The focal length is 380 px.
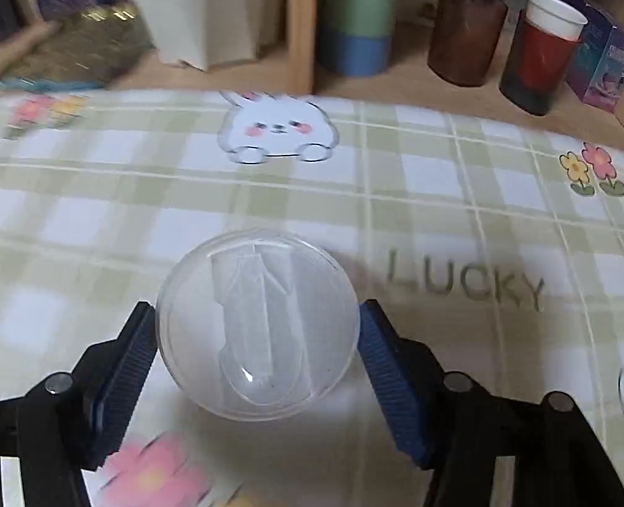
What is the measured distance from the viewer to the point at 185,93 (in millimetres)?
247

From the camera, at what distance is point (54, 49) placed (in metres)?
0.347

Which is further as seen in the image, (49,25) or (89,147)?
(49,25)

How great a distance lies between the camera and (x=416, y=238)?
0.192 meters

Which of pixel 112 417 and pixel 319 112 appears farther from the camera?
pixel 319 112

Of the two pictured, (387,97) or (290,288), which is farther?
(387,97)

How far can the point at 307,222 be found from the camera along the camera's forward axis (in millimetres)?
192

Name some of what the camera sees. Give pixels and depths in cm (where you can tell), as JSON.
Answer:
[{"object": "clear domed plastic lid", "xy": [258, 325]}, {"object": "checked tablecloth", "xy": [474, 202], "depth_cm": 21.0}]

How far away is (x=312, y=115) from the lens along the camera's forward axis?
0.241 m

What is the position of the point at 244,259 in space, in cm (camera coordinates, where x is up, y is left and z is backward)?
(-0.2, 2.4, -13.6)

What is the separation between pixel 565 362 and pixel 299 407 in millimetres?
138

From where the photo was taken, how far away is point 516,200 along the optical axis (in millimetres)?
215

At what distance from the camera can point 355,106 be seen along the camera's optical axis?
0.821ft

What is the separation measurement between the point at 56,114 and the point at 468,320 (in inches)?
12.12

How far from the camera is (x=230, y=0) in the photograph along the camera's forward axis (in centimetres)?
26.1

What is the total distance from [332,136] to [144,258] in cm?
13.5

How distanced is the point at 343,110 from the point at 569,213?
17.4 cm

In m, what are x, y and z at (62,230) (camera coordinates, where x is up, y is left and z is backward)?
(0.010, 0.135, -0.175)
